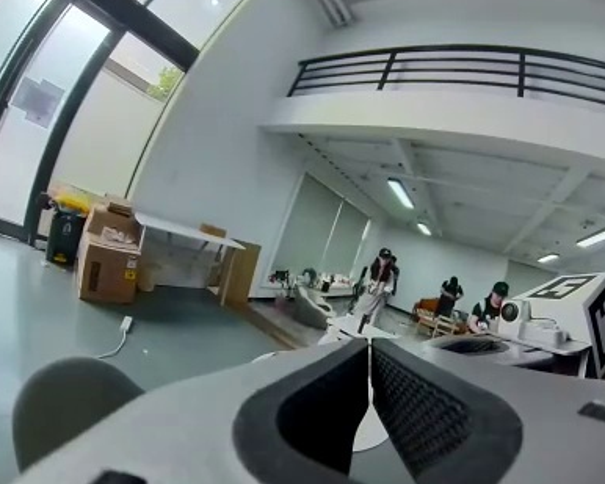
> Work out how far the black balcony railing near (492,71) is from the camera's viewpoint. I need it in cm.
about 150.2 centimeters
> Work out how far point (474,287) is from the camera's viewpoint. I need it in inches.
about 180.6 inches
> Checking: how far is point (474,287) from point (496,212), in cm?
about 230.4 centimeters
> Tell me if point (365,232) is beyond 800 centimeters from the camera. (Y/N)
N
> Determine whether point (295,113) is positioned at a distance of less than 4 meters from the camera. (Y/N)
Y
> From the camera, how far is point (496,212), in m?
about 3.133 meters
